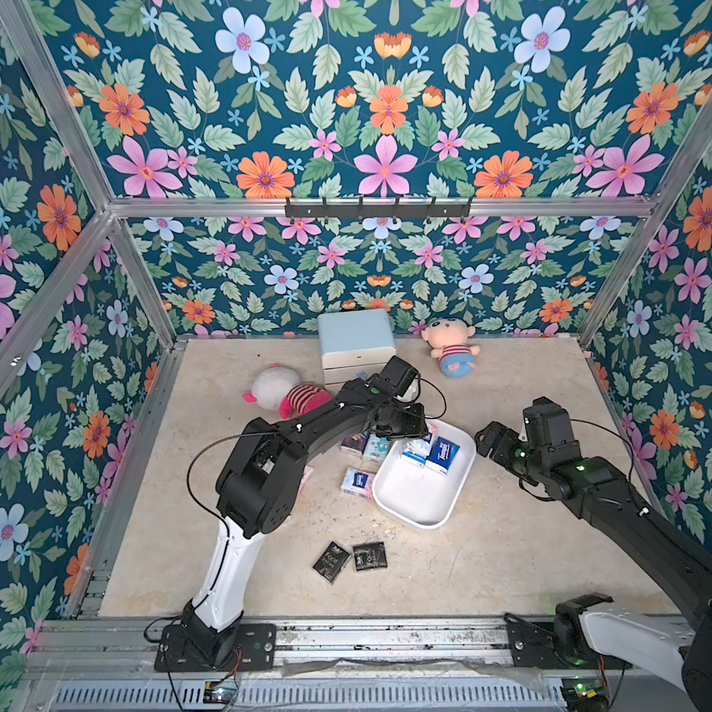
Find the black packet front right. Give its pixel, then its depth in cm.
(367, 556), 83.3 cm
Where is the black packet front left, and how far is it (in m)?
(333, 557), 0.830 m
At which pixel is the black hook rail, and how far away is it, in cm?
(324, 211), 93.9 cm
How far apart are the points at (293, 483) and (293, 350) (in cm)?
68.8
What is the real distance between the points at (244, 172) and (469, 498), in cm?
83.3
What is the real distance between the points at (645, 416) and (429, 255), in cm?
63.7
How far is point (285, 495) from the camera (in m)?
0.551
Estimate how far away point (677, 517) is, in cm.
92.5
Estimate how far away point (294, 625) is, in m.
0.781
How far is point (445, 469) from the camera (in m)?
0.942
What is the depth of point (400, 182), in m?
0.925
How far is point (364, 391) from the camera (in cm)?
72.7
